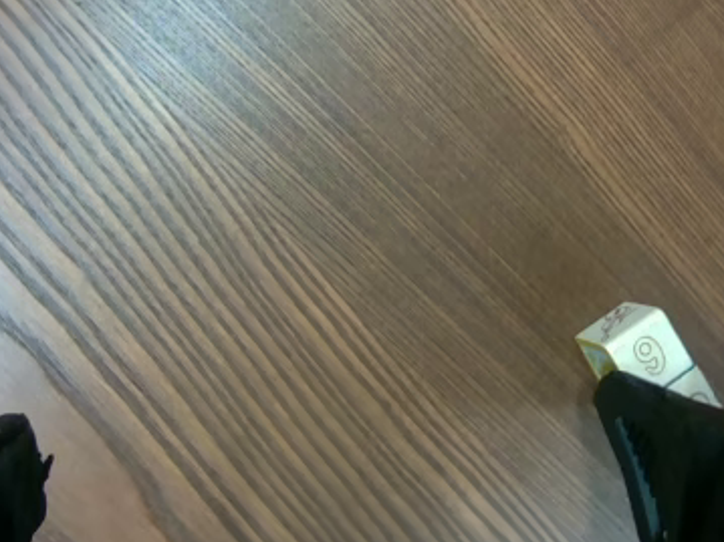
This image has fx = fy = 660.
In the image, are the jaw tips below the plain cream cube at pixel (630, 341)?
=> Yes.
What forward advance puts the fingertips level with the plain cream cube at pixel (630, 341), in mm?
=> 151 millimetres more.
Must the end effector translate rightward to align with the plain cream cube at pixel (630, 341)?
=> yes
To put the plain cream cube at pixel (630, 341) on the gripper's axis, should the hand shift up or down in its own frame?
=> Go down.
